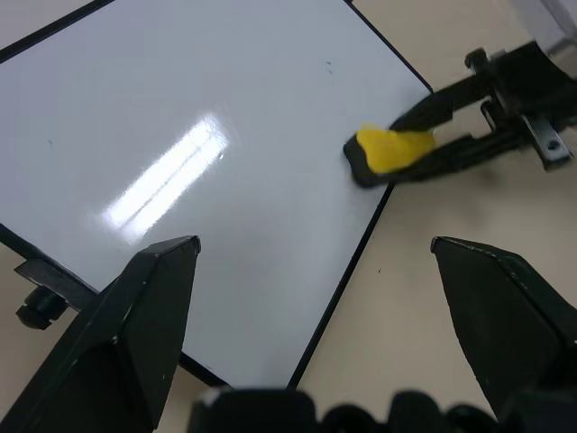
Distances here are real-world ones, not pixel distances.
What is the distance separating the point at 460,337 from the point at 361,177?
0.139m

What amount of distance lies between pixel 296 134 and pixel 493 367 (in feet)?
0.538

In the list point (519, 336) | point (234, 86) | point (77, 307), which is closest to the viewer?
point (519, 336)

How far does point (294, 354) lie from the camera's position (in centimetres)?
17.2

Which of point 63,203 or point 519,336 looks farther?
point 63,203

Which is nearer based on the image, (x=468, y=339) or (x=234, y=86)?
(x=468, y=339)

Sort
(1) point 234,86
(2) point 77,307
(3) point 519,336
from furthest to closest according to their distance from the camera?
(1) point 234,86
(2) point 77,307
(3) point 519,336

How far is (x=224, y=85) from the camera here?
0.193 meters

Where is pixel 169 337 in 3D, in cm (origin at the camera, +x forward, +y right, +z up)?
(7.7, -2.6, -2.6)

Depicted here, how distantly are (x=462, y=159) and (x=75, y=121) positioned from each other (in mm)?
201

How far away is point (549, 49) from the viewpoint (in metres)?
0.163

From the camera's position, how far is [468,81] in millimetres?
212

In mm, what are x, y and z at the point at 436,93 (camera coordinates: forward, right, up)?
(215, 92, 77)

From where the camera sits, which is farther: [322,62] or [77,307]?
[322,62]

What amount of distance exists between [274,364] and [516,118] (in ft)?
0.596

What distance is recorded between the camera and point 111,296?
66mm

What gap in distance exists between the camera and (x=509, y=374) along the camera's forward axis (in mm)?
69

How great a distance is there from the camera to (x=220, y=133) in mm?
185

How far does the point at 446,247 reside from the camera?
99mm

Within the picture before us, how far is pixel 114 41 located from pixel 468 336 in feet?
0.626

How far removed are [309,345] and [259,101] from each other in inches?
5.37

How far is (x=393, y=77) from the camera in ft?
0.875

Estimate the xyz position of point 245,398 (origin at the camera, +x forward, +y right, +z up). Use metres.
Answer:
(0.055, -0.007, -0.028)
